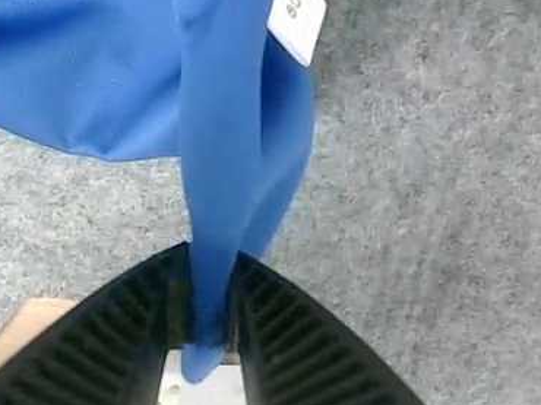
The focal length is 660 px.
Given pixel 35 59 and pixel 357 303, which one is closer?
pixel 35 59

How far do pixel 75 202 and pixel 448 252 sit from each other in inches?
5.01

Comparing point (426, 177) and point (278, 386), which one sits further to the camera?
point (426, 177)

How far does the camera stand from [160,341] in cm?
11.6

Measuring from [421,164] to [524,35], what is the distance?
4.9 centimetres

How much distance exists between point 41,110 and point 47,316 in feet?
0.282

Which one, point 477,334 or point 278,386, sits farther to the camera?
point 477,334

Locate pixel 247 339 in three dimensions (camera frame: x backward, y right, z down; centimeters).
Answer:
(-11.2, -0.4, 2.3)

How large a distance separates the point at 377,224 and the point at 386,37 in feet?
0.207

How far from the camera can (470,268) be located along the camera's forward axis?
231 mm

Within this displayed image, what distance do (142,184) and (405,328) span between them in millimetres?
107

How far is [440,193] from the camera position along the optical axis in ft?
0.719

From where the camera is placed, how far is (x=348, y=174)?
0.214 metres

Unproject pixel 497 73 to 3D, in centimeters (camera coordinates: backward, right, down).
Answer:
(-20.0, 6.9, -3.9)

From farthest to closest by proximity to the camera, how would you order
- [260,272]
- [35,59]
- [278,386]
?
[35,59] > [260,272] > [278,386]

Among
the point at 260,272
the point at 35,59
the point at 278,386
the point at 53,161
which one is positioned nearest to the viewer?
the point at 278,386

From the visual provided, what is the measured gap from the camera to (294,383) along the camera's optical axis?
98mm

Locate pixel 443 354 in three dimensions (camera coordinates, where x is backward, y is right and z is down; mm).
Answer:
(-247, 63, 55)

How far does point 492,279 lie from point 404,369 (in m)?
0.046

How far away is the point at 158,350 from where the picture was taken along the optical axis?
114 mm

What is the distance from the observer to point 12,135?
20.8cm

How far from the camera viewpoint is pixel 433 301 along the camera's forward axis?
237 mm

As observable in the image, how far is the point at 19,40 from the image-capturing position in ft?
0.587
